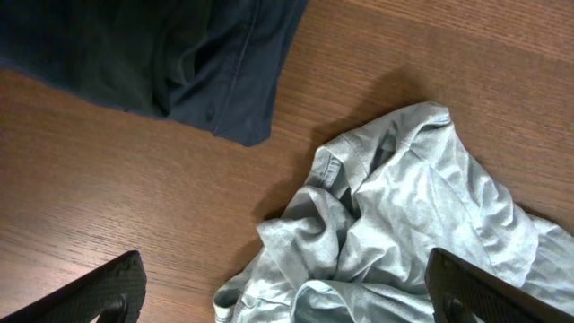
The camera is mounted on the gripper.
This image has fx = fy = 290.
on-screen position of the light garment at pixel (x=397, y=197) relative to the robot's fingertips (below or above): above
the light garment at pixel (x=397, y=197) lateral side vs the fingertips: right
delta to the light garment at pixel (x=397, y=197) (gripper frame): right 9.0 cm, down 5.8 cm, forward 13.0 cm
